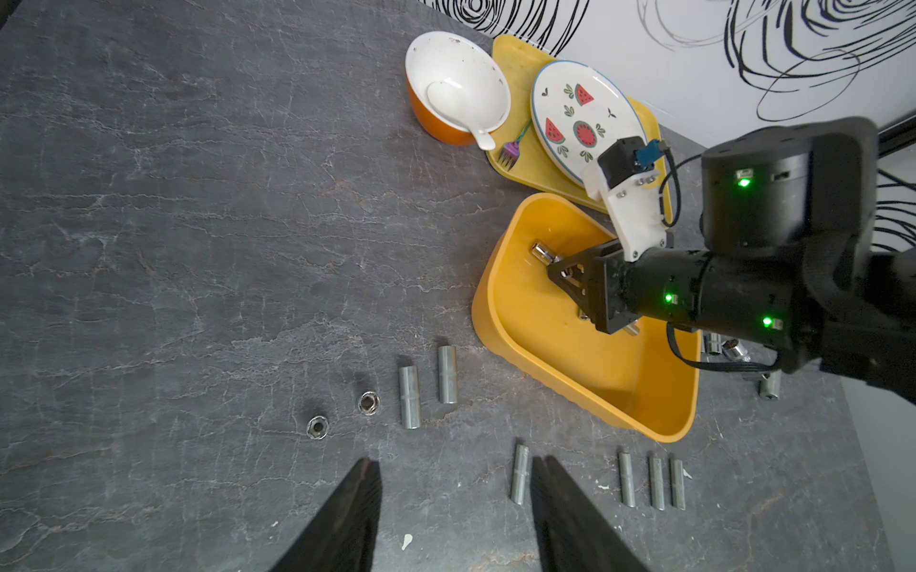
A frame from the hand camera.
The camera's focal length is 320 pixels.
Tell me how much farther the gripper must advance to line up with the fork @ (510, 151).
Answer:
~36.5 cm
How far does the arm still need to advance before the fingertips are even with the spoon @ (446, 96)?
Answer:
~36.7 cm
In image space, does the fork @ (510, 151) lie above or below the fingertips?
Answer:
above
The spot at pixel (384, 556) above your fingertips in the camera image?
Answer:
no
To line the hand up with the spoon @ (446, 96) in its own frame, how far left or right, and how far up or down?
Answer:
0.9 cm to the left, 10.8 cm up
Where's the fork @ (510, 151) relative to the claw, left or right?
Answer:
right
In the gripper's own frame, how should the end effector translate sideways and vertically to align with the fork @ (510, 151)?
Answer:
6.9 cm to the right, 5.1 cm up
